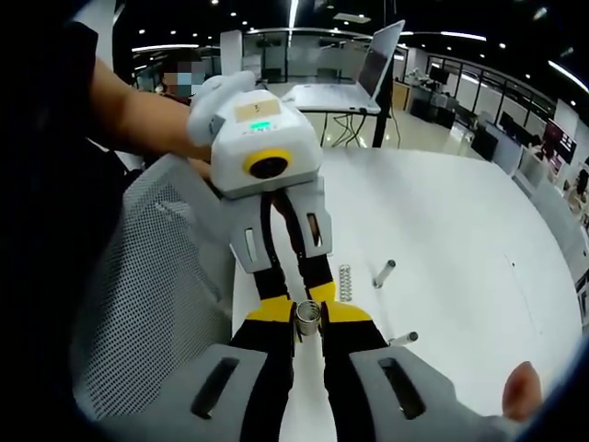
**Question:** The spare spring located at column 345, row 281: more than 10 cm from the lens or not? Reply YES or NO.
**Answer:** YES.

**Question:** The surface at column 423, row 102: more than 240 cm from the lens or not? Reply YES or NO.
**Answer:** YES.

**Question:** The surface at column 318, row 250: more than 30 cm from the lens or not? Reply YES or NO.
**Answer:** NO.

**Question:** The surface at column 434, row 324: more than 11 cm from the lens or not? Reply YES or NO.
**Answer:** YES.

